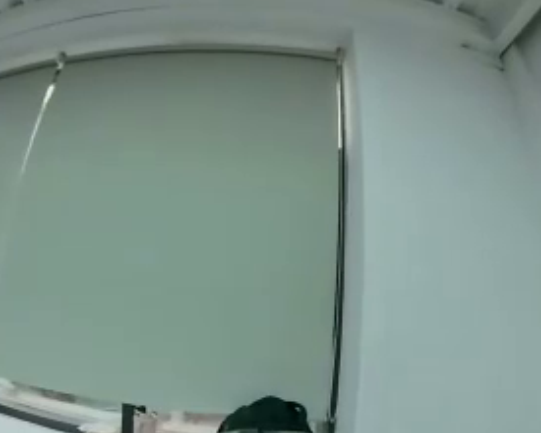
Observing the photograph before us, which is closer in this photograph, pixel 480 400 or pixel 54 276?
pixel 480 400

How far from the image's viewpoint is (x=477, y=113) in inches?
55.41

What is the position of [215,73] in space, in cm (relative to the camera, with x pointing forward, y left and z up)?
(162.1, 29.1, 79.5)

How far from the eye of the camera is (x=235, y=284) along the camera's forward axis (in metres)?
1.23

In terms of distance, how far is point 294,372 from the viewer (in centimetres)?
110.6

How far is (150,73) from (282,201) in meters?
1.08

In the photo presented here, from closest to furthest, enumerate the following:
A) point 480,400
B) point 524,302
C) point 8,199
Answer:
point 480,400 < point 524,302 < point 8,199

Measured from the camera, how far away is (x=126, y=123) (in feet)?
4.90

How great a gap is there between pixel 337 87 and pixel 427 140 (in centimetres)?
58.6

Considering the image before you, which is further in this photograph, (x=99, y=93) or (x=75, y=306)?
(x=99, y=93)

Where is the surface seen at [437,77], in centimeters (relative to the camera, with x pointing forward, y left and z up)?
(146.7, -86.7, 76.1)

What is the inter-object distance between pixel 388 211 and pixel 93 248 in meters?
1.30

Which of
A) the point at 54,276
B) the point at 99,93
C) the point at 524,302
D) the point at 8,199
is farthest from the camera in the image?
the point at 99,93

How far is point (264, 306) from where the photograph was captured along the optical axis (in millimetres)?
1199

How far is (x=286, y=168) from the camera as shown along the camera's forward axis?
4.691 ft

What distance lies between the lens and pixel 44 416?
1029mm

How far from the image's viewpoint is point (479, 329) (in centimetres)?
101.0

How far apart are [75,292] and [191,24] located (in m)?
1.55

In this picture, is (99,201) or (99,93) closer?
(99,201)

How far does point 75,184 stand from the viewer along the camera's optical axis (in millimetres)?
1363

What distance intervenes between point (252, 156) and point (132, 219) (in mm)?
632

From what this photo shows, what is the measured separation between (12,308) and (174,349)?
2.904 feet

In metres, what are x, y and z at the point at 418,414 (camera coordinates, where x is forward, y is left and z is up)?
(0.882, -0.567, -0.703)
